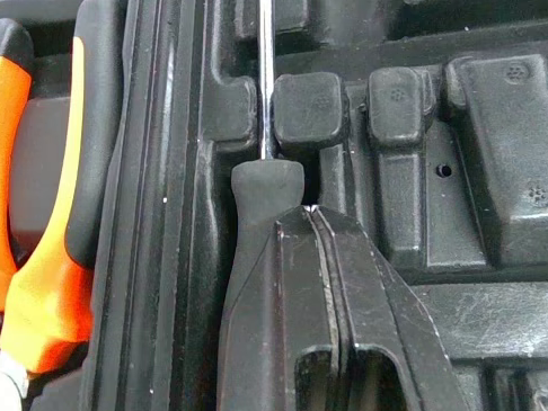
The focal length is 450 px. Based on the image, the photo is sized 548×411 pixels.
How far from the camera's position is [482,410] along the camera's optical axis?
8.7 cm

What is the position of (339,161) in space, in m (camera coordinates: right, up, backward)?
(0.015, 0.010, -0.103)

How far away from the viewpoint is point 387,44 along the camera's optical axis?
0.12 meters

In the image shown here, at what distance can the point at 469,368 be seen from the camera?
0.293 ft

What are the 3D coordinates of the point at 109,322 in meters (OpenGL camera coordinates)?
(-0.033, -0.024, -0.090)

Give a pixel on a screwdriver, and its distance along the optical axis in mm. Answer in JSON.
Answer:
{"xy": [256, 211], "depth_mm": 99}

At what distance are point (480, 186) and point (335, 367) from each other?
0.06 meters

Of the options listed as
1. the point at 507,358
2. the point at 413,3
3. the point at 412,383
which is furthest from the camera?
the point at 413,3

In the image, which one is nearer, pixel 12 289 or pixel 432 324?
pixel 432 324

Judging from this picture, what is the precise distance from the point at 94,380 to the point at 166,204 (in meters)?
0.04

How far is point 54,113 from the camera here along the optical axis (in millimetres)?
118

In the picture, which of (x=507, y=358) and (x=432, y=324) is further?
(x=507, y=358)

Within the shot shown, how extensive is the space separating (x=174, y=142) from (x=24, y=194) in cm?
4.4

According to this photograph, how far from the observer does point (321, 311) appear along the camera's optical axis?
62mm

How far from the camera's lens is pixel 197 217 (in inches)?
3.91

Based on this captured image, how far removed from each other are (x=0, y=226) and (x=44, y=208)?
0.044 feet

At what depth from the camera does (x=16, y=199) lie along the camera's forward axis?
11.3 centimetres

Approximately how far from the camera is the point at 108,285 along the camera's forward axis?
0.09m
